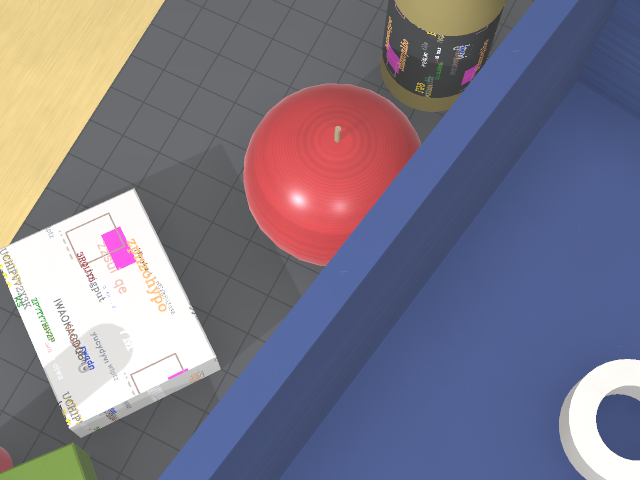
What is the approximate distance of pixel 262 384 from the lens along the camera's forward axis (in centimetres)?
30.5

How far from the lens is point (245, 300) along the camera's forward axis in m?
0.490

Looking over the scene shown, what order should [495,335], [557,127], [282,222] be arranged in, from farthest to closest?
[557,127] > [495,335] > [282,222]

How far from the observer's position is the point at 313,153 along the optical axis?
0.435 meters

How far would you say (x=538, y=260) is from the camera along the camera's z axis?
19.50 inches

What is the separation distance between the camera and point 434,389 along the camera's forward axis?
47.4 centimetres

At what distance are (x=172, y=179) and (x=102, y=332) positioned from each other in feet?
0.294

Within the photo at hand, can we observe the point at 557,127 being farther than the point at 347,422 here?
Yes

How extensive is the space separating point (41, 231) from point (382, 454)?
7.07 inches

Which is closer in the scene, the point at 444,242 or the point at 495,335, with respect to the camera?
the point at 444,242

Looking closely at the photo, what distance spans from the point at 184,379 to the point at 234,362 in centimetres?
2.7

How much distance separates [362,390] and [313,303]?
169mm

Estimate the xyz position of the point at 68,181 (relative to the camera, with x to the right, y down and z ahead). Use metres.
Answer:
(-0.120, -0.028, 0.509)

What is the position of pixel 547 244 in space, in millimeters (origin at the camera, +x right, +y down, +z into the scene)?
(106, 2, 498)

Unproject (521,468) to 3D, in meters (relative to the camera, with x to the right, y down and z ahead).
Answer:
(0.088, 0.099, 0.463)

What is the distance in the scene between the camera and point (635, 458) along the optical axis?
0.465 meters

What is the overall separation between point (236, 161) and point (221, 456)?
237 millimetres

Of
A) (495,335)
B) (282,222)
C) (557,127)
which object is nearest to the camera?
(282,222)

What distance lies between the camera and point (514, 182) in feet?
1.668

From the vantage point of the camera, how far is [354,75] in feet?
1.739

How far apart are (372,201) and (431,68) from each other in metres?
0.083

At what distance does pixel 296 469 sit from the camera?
46.2 centimetres
